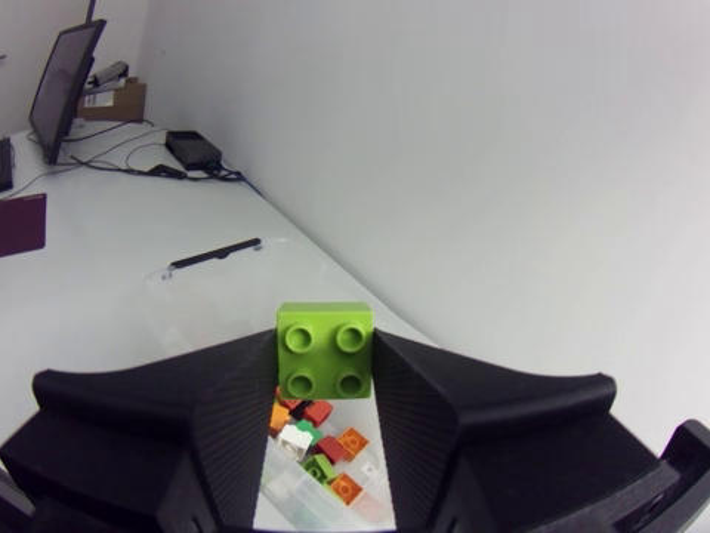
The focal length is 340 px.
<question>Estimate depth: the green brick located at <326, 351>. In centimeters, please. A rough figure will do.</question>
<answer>10</answer>
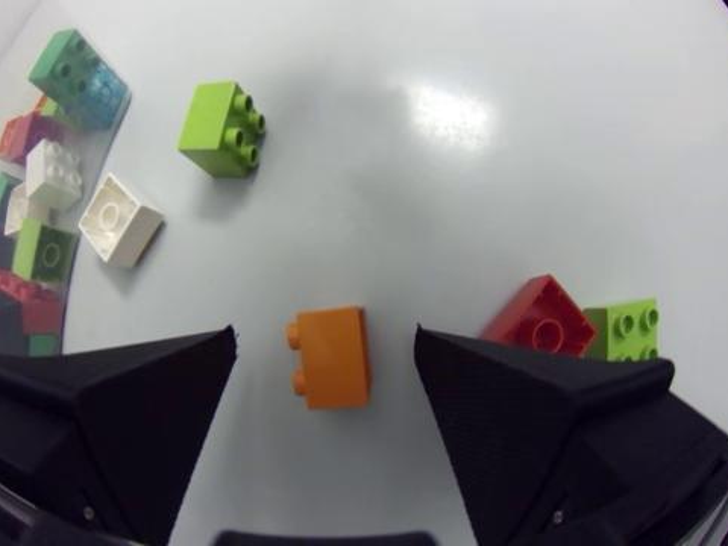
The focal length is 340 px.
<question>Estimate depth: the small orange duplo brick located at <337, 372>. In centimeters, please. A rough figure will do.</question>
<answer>10</answer>
